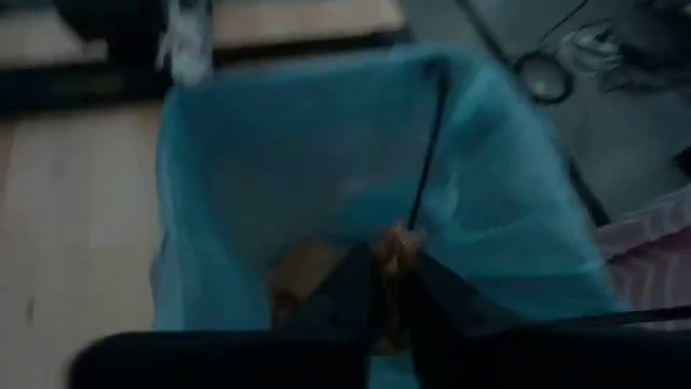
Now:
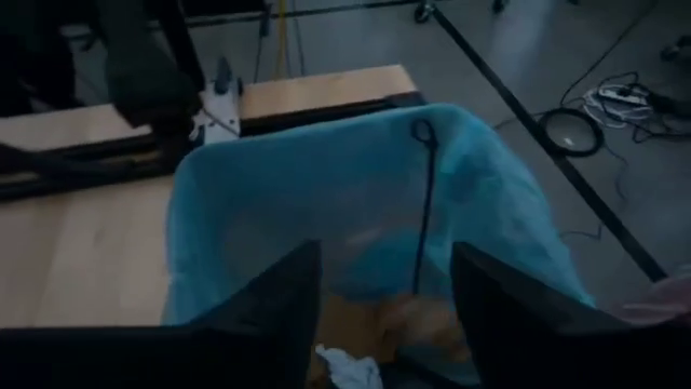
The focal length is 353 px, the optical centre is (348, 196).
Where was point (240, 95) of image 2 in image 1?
[209, 13]
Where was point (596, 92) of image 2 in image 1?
[572, 39]
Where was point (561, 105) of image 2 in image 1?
[538, 49]
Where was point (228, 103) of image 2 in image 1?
[196, 21]
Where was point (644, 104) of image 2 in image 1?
[614, 54]
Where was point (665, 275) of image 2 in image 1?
[609, 221]
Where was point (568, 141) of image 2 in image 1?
[539, 87]
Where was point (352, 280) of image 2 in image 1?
[340, 225]
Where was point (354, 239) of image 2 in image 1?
[347, 186]
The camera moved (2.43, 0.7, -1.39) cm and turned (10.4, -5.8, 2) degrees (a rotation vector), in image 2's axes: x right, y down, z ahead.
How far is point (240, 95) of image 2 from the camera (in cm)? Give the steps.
In image 1: (209, 13)
Lens distortion: small
Without the rotation = (209, 13) rotated by (-10.4, 5.8, -2) degrees = (252, 96)
Shift in x = 252 − 240 = 12 px
Pixels from centre = 252 − 348 = -96 px
Depth = (focal length × move right − pixels from centre × move ahead) / shift = (353 × 2.43 − (-96) × (-1.39)) / 12 = (857.79 − 133.44) / 12 = 724.35 / 12 = 60.4 cm
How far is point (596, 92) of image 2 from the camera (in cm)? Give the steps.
In image 1: (572, 39)
Lens distortion: small
Without the rotation = (572, 39) rotated by (-10.4, 5.8, -2) degrees = (604, 95)
Shift in x = 604 − 596 = 8 px, too small to triangulate
Estimated depth ≈ 180.6 cm
